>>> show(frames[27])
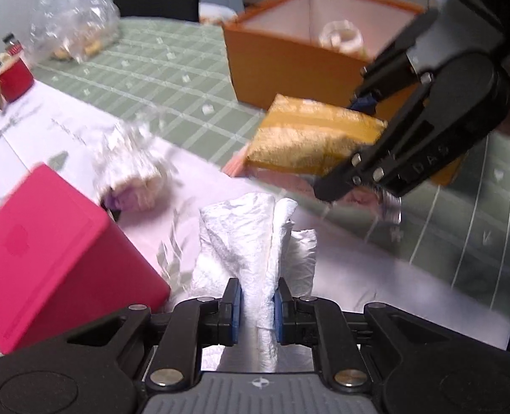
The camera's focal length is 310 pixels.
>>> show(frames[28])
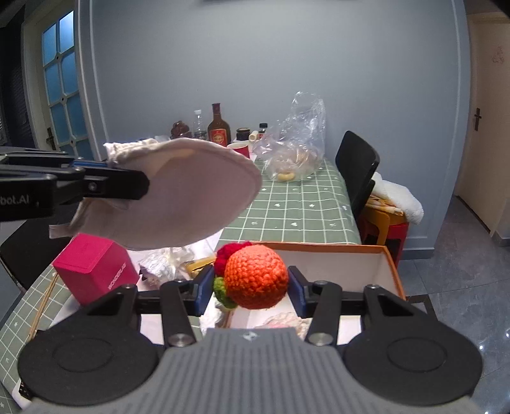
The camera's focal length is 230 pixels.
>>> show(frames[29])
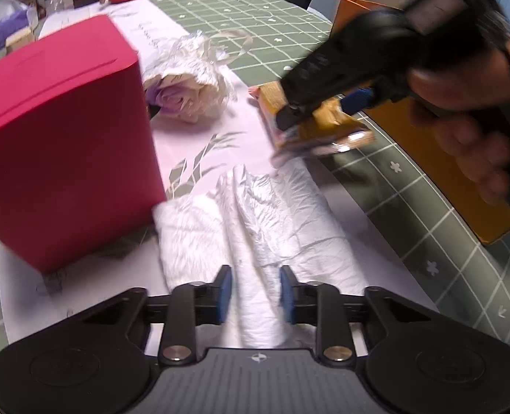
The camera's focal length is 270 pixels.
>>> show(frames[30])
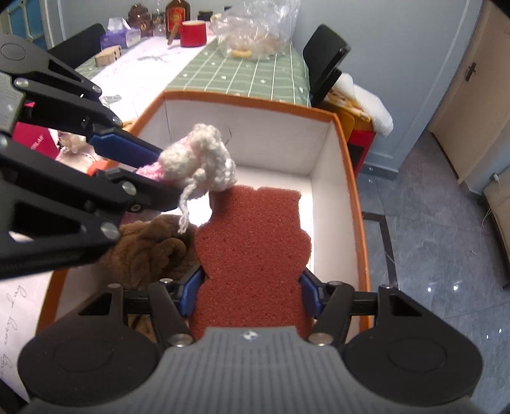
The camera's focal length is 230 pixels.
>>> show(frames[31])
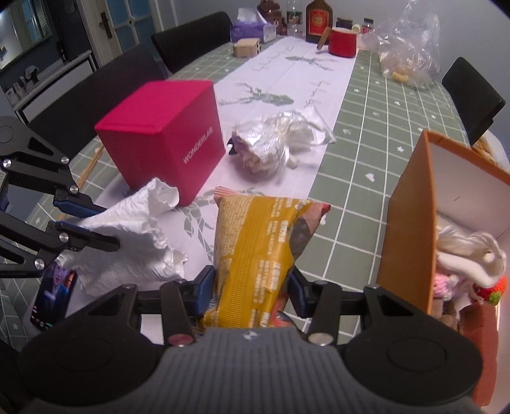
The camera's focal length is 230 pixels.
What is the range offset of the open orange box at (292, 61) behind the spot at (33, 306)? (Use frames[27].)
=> 15.9 cm
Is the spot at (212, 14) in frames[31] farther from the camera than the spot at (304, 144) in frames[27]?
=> yes
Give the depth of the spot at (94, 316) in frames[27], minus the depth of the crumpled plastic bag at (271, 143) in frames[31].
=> -9.2 cm
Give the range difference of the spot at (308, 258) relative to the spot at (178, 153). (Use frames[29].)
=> -6.1 cm
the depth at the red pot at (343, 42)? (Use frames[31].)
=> 54.5 cm
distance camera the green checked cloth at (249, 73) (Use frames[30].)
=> 53.4 cm
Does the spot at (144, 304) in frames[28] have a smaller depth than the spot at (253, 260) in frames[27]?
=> yes
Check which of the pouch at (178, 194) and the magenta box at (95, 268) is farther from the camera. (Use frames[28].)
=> the magenta box
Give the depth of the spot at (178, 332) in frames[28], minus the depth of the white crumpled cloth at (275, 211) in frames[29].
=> -11.5 cm
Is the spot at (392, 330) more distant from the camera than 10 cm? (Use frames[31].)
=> no
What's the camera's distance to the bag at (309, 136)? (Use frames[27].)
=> 19.4 cm
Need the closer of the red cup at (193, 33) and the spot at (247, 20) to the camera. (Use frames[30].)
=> the spot at (247, 20)
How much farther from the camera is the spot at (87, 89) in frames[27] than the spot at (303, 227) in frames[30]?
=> 21.3 cm
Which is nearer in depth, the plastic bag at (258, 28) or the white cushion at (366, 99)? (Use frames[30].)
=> the plastic bag
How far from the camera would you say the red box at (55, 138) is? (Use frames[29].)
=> 9.4 cm
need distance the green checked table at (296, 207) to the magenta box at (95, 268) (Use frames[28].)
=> 50.8 cm
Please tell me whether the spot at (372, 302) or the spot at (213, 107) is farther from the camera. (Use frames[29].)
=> the spot at (213, 107)
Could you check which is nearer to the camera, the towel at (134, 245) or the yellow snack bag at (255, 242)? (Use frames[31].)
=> the yellow snack bag
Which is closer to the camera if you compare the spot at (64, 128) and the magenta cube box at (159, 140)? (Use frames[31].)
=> the magenta cube box at (159, 140)
